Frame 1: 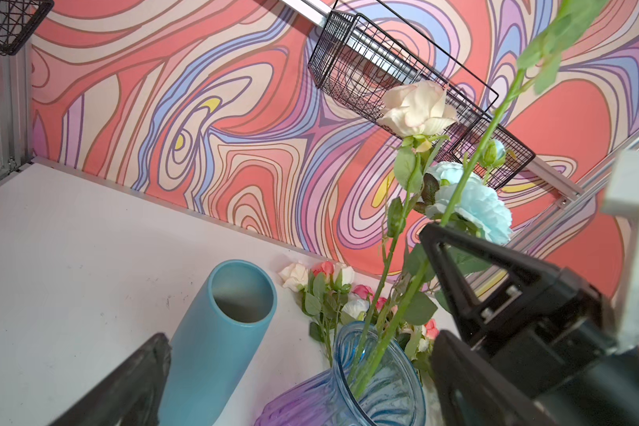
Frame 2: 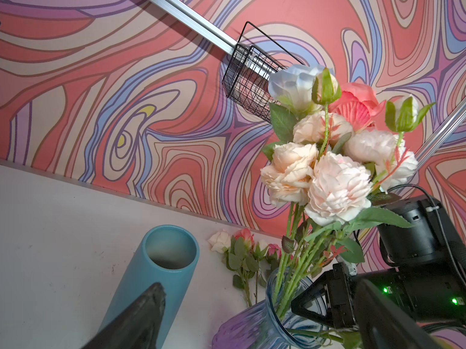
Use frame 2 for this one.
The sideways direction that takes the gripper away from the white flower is left.
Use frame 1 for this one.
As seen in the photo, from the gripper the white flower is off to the right.
